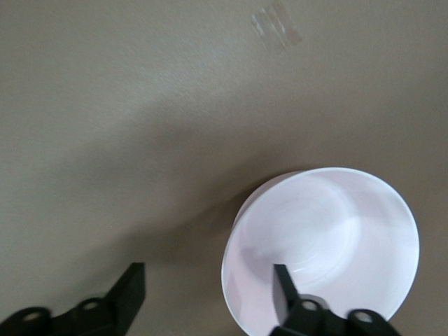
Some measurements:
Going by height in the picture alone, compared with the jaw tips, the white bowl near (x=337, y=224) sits higher.
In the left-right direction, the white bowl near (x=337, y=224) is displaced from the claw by 92 millimetres to the right.
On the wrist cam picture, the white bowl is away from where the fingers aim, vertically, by 20 millimetres up.
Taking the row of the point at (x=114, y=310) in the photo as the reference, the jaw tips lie above it.
